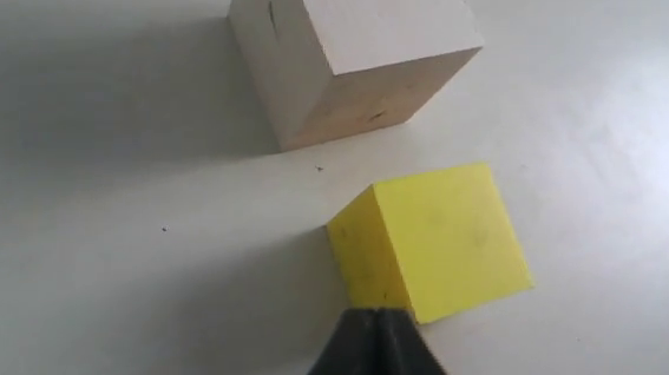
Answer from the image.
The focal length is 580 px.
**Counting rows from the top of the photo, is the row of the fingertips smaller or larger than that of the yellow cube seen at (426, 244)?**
Larger.

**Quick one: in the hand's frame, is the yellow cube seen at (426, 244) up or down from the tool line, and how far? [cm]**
Down 2.9 cm.

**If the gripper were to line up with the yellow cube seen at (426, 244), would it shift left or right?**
Right.

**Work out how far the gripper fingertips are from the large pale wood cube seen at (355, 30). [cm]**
About 15.2 cm.

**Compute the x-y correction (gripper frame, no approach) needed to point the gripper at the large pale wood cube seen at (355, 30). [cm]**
Left 1.0 cm, up 5.3 cm.

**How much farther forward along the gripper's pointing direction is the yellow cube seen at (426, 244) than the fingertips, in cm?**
About 11.3 cm.

